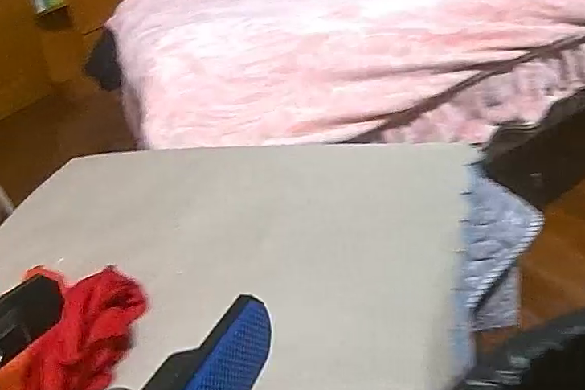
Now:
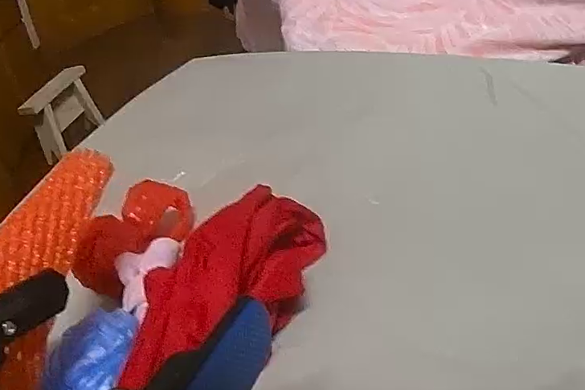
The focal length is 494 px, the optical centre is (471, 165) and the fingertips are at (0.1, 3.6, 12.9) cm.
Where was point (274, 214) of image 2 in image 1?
[107, 284]
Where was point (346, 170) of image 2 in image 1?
[167, 250]
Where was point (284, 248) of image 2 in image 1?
[115, 308]
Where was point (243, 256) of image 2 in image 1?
[84, 315]
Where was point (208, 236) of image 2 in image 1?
[65, 302]
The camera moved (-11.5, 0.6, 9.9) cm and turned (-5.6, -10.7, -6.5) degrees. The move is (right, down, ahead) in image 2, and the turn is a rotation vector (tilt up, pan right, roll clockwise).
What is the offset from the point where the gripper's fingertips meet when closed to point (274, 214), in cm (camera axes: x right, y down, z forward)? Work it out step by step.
Same point in image 1: (107, 284)
Lens distortion: too large to triangulate
Depth ≈ 22.3 cm
Right of the camera ≈ -9.4 cm
Down from the camera ≈ 2.3 cm
From the fingertips = (right, down, depth) − fingertips = (-9.4, 2.3, 22.3) − (0.1, 3.6, 12.9) = (-9.5, -1.3, 9.4) cm
Is that point where the fingertips would close? no
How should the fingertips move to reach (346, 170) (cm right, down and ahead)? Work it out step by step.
Same point in image 1: (167, 250)
Lens distortion: too large to triangulate
Depth ≈ 31.3 cm
Right of the camera ≈ -8.1 cm
Down from the camera ≈ 0.3 cm
From the fingertips = (right, down, depth) − fingertips = (-8.1, 0.3, 31.3) − (0.1, 3.6, 12.9) = (-8.2, -3.3, 18.4) cm
Is that point where the fingertips would close? no
